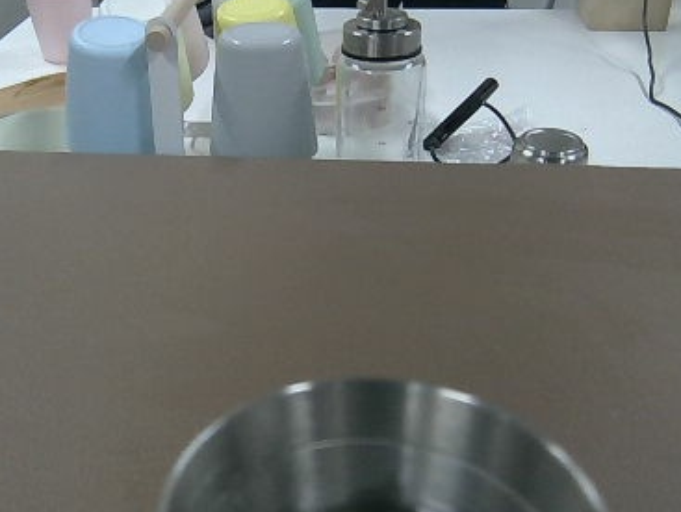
From this vantage point, how far off is the point at (544, 282)? Answer in a sentence. That's 41.4 cm.
I need the depth offset of the point at (494, 229) relative to the point at (655, 366), please. Tell me briefly. 9.3 cm farther.
From where the camera is, is the point at (78, 255) the more distant one compared to the point at (516, 357)? Yep
As seen in the photo, which lies farther from the camera: the point at (665, 32) or the point at (340, 99)? Answer in a sentence. My answer is the point at (665, 32).
How far is it from the point at (665, 32) over to the point at (494, 229)? Answer in a sentence. The distance is about 73.3 cm.
